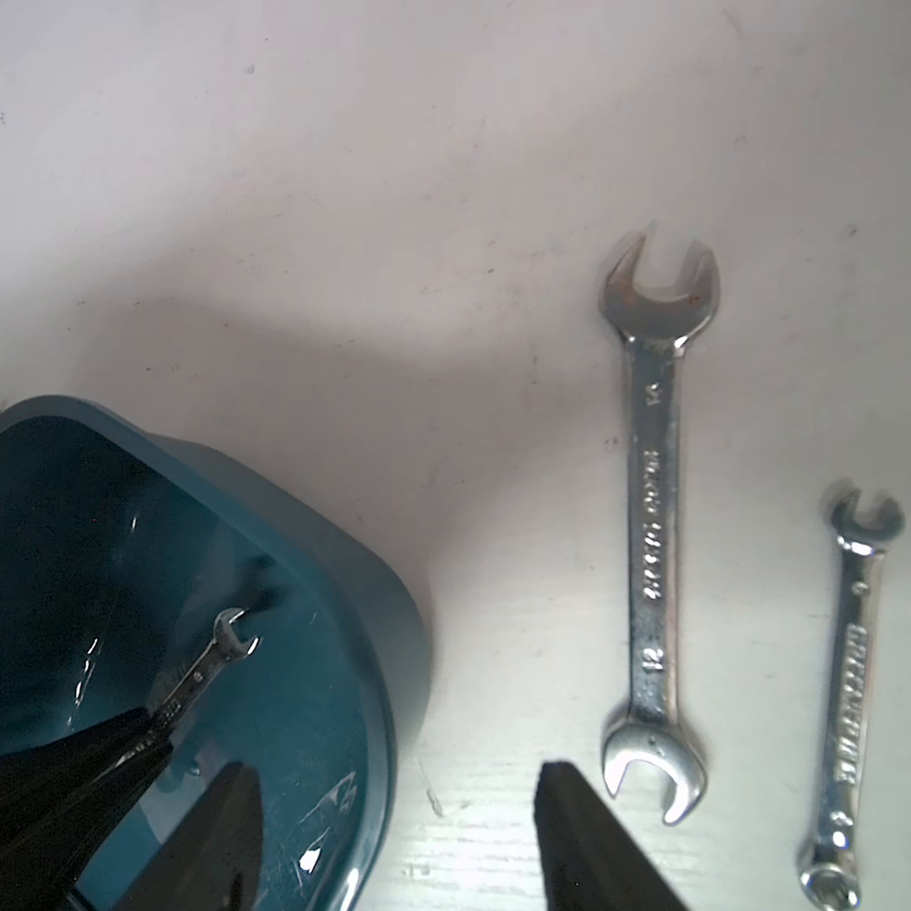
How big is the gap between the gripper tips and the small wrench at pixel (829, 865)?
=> ~12.6cm
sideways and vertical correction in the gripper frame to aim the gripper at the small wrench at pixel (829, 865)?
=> right 11.1cm; down 5.7cm
